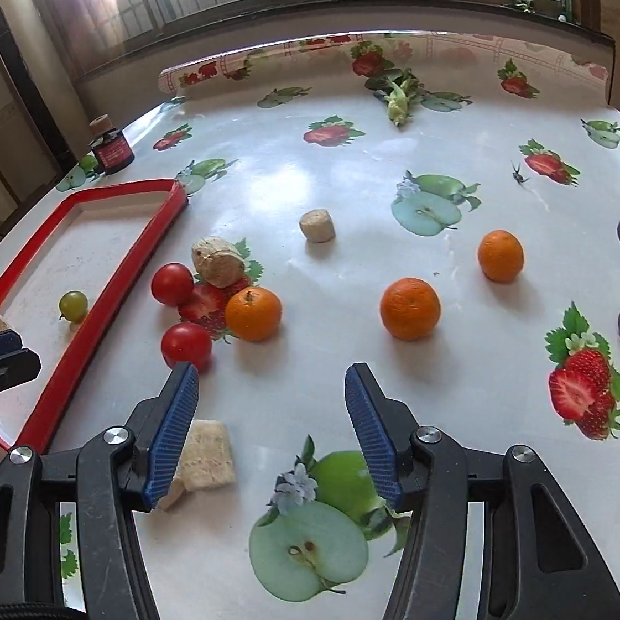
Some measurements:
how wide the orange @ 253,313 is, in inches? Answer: about 1.4 inches
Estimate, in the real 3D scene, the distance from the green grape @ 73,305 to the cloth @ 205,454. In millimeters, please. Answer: about 188 millimeters
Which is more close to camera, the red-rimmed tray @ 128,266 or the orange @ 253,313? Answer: the orange
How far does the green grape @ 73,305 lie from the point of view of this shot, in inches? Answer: about 10.3 inches
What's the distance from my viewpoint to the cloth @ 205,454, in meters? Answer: about 0.154 meters
